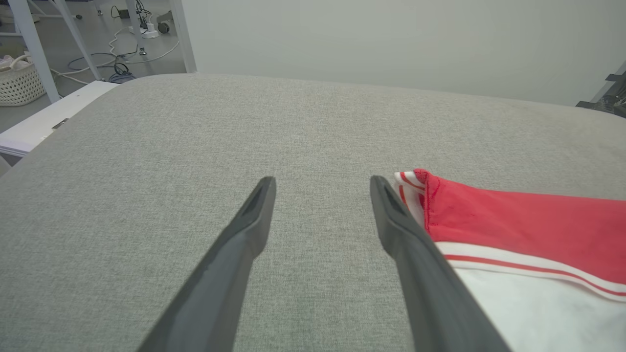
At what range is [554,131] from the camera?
34.9 centimetres

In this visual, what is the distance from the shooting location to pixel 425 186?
0.727 feet

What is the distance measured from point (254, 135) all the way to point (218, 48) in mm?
463

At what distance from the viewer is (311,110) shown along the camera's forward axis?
320 millimetres

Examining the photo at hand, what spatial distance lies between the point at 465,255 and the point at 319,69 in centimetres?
57.2

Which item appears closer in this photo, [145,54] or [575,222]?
[575,222]

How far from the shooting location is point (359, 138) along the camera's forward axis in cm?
28.3

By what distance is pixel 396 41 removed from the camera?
585mm

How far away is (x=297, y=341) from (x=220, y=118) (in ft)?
0.815

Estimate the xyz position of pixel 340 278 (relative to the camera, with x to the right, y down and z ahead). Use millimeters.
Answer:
(20, 81, 172)

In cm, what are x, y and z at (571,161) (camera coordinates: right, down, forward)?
(33.5, -0.8, 29.2)

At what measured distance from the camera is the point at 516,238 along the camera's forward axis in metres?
0.198

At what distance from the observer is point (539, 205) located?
226 mm

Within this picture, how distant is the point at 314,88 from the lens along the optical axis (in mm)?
381

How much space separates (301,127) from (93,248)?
8.70 inches

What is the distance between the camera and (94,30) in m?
1.569

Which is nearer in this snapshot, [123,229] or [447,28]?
[123,229]

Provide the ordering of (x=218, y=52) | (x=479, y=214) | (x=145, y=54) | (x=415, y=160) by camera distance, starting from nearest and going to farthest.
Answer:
(x=479, y=214), (x=415, y=160), (x=218, y=52), (x=145, y=54)

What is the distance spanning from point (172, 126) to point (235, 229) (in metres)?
0.254

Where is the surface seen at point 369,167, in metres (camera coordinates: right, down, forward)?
(0.060, 0.000, 0.249)

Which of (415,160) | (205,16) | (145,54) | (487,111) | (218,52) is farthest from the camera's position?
(145,54)

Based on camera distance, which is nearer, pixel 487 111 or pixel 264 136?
pixel 264 136

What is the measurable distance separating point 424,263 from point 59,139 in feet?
1.288
